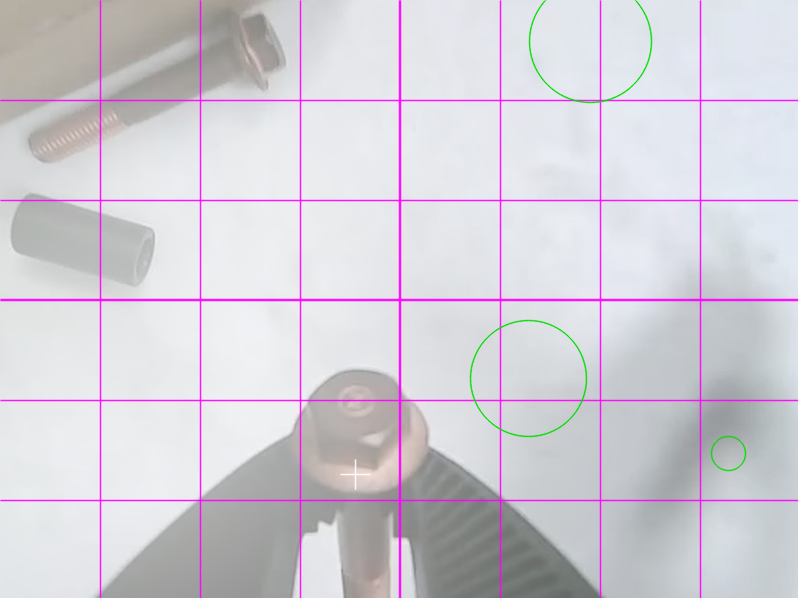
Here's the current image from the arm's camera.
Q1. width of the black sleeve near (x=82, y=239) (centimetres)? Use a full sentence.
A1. To grasp the black sleeve near (x=82, y=239), the gripper must open about 1.8 centimetres.

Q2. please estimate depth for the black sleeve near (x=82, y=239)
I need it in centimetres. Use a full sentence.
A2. The distance from the camera to the black sleeve near (x=82, y=239) comes out to 19.3 centimetres.

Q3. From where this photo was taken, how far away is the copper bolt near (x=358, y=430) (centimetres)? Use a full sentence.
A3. The depth at the copper bolt near (x=358, y=430) is 11.2 centimetres.

